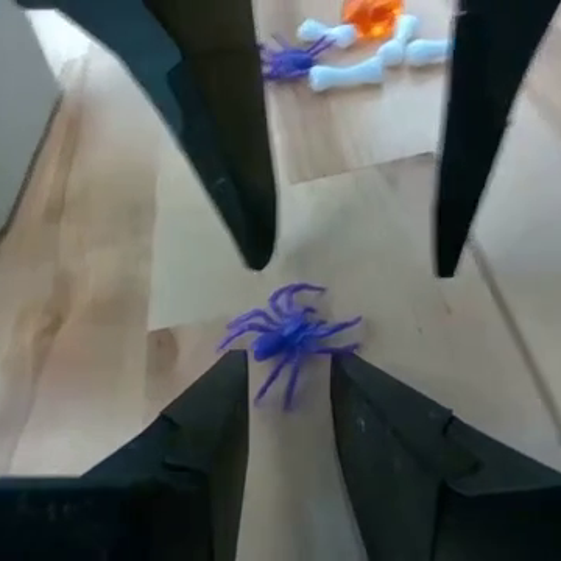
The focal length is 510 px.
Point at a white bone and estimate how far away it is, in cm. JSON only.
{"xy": [329, 77], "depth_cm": 17.8}
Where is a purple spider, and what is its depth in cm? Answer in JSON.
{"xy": [292, 332], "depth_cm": 12.1}
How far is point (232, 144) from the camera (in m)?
0.11
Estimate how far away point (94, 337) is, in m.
0.14
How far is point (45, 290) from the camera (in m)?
0.15
